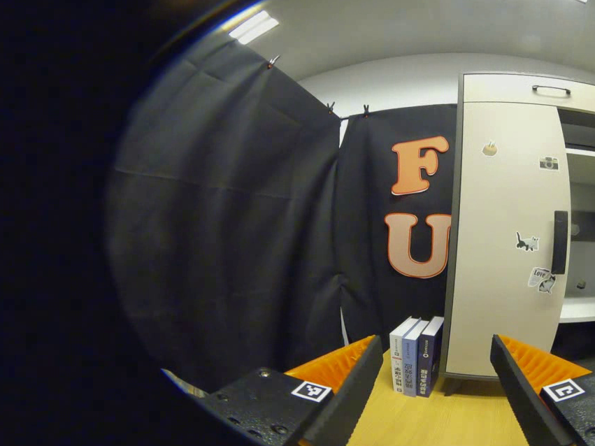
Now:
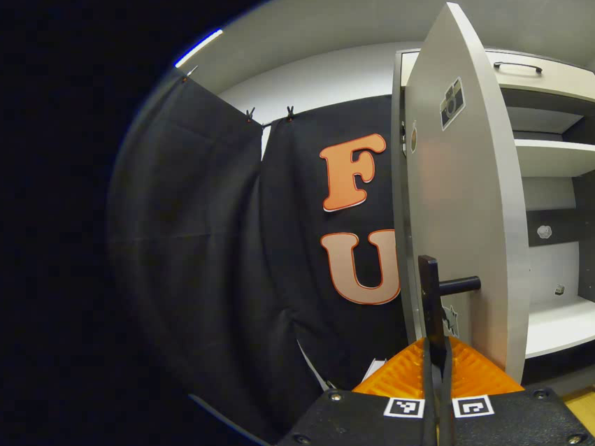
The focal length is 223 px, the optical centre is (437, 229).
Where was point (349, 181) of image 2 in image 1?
[415, 172]
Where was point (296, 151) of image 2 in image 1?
[371, 143]
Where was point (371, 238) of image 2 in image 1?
[428, 220]
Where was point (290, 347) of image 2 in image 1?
[333, 308]
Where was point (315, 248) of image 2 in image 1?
[378, 224]
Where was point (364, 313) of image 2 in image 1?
[406, 287]
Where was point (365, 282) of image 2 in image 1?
[416, 257]
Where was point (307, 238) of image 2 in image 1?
[372, 215]
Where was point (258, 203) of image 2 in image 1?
[332, 182]
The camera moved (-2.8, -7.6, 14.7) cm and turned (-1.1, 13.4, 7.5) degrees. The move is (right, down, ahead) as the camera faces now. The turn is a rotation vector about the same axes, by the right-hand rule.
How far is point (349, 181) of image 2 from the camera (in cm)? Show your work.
In image 1: (415, 172)
Lens distortion: too large to triangulate
Depth: about 78.3 cm
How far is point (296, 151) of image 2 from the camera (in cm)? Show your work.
In image 1: (371, 143)
Lens distortion: too large to triangulate
Depth: about 78.1 cm
